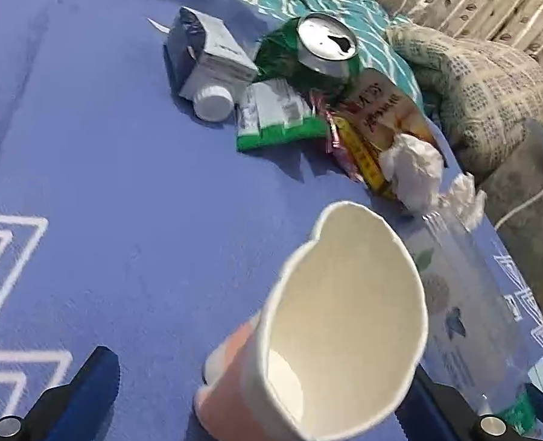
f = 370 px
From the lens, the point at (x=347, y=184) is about 0.32m away.
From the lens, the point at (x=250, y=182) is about 0.25m away.
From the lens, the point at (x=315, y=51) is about 0.27m away.
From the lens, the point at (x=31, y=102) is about 0.18m away.
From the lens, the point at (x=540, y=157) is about 0.63m away.
